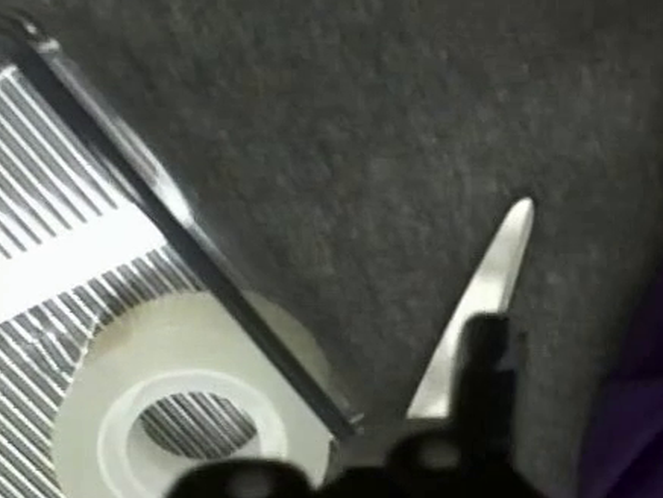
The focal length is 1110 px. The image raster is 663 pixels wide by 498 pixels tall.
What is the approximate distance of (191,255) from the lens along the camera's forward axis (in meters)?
0.242

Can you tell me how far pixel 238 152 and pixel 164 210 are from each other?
0.063ft

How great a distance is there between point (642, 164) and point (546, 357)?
5.1 centimetres

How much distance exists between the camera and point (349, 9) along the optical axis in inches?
8.84

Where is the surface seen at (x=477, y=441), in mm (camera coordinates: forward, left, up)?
(120, -16, -21)

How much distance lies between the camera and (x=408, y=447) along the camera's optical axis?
0.389ft

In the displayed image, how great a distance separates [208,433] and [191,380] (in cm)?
1.8

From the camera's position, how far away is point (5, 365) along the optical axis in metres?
0.251

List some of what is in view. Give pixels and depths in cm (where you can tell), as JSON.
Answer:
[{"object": "scissors blade", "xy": [477, 298]}, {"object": "tape roll", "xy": [129, 431], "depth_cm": 23.4}]

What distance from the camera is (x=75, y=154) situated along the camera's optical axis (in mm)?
234

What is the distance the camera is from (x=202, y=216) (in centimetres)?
24.0

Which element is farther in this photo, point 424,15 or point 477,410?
point 424,15

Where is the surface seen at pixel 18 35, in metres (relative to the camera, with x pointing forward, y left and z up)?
(0.227, 0.056, 0.040)

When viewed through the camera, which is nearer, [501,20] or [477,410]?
[477,410]

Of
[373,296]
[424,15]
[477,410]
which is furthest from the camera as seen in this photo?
[373,296]

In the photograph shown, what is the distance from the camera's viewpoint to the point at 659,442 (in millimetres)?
197

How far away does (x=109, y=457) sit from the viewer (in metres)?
0.231

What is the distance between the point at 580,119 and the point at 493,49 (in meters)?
0.024
